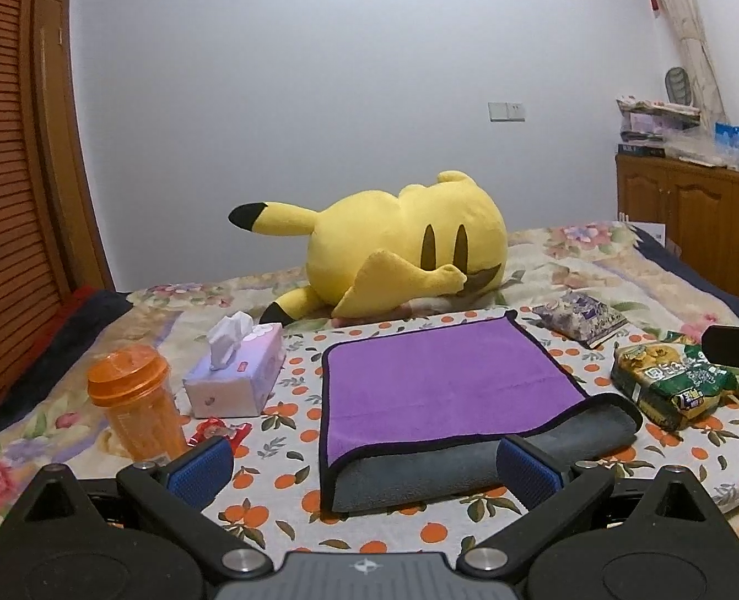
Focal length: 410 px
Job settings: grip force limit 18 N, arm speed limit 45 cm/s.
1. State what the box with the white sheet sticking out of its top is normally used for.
It is used for holding and dispensing tissues.
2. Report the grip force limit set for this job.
18 N
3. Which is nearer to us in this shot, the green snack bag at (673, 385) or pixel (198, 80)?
The green snack bag at (673, 385)
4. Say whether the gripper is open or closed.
The gripper is open.
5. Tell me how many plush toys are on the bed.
One plush toy
